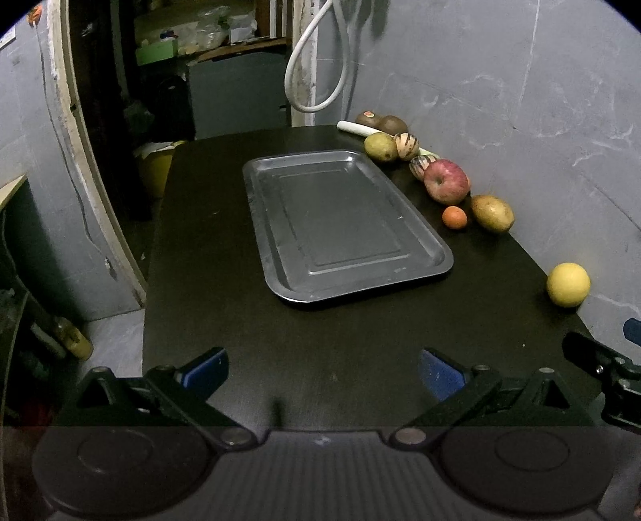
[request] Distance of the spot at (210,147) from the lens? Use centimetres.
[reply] around 51.7cm
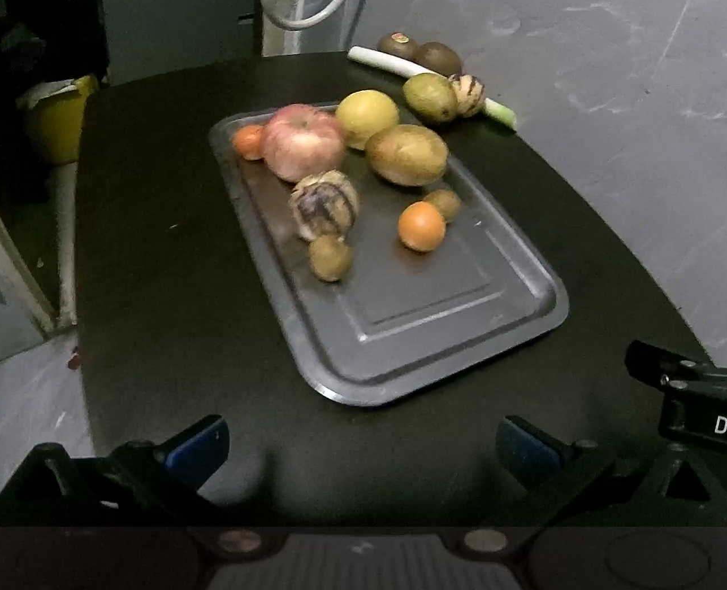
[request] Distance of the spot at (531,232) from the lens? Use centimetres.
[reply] around 34.7cm
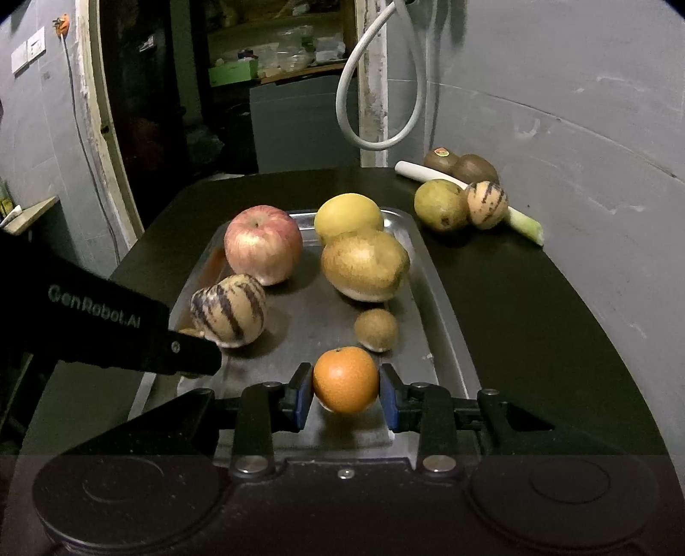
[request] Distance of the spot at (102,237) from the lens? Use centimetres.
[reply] around 75.8cm
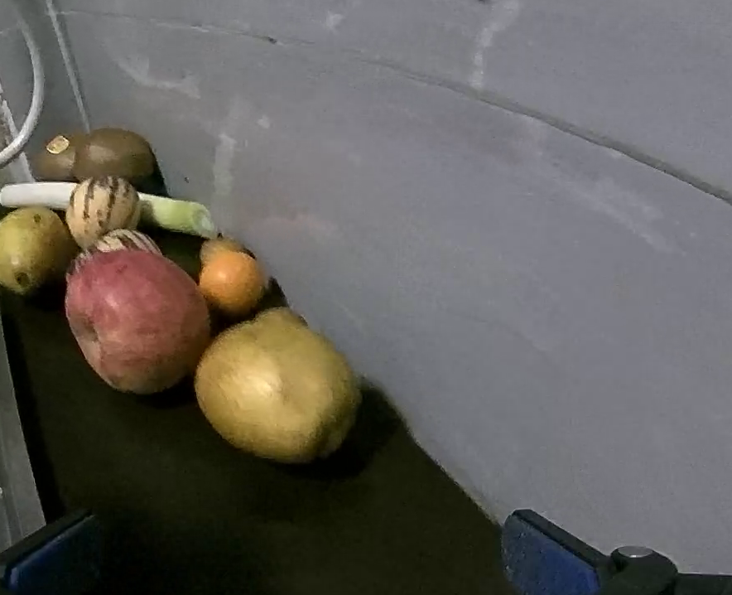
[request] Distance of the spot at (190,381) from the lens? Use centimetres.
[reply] around 28.0cm
